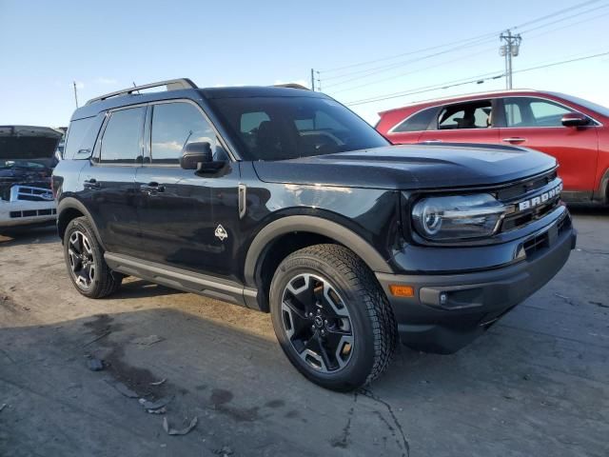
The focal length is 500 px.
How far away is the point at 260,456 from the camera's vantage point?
94.7 inches

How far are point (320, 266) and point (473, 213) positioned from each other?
0.86 m

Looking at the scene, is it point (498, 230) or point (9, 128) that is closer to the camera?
point (498, 230)

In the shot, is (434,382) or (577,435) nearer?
(577,435)

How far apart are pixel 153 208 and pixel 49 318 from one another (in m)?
1.59

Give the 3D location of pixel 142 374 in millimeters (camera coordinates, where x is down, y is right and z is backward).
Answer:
(955, -1061, -3299)

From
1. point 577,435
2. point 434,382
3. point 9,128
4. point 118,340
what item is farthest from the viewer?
point 9,128

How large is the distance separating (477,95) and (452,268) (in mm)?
5944

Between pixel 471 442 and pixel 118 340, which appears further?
pixel 118 340

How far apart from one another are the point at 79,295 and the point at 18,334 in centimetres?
104

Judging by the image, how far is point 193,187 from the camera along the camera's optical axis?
3.47m

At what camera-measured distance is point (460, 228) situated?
8.21 ft

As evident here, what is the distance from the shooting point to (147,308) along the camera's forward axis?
457 cm

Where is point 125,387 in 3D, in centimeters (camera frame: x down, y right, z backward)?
(99, -111, -313)

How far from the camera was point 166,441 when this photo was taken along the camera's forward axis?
2.57m

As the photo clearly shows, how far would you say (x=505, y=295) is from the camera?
2457 millimetres

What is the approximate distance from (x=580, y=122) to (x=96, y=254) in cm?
624

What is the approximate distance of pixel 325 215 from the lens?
276 centimetres

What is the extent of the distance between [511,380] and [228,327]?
2.10 m

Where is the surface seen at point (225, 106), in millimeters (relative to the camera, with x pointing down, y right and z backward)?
(-873, -561, -3604)

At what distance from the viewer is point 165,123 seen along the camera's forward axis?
3.93 metres

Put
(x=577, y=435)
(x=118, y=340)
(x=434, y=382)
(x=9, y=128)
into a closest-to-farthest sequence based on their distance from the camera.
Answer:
1. (x=577, y=435)
2. (x=434, y=382)
3. (x=118, y=340)
4. (x=9, y=128)

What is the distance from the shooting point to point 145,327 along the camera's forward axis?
4133mm
